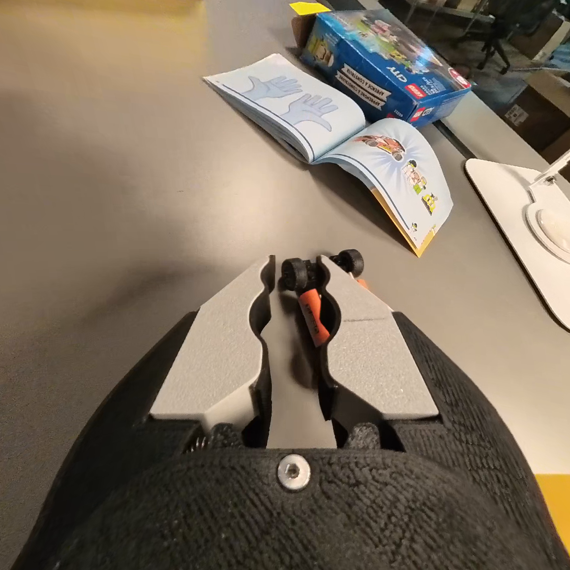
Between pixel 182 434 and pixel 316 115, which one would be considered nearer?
pixel 182 434

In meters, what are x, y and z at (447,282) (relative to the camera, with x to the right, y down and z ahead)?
(0.138, -0.002, 0.224)

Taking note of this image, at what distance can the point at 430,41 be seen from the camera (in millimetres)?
2700

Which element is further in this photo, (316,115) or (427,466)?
(316,115)

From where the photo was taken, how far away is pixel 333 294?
0.337 ft

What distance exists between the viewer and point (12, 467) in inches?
4.50

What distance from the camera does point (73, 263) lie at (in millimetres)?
157

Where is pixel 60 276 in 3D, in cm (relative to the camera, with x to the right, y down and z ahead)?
(-12.0, -0.5, 15.2)

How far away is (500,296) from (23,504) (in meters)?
0.324

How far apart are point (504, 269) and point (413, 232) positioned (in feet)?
0.348

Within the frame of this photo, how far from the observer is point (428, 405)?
6.4cm

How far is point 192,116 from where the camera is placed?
0.774 ft

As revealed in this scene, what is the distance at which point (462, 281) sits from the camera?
0.229 m

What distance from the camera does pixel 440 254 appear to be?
23.7cm

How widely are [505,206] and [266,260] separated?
31.7cm

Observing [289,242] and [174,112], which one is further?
[174,112]

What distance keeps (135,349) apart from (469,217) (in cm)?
31.6
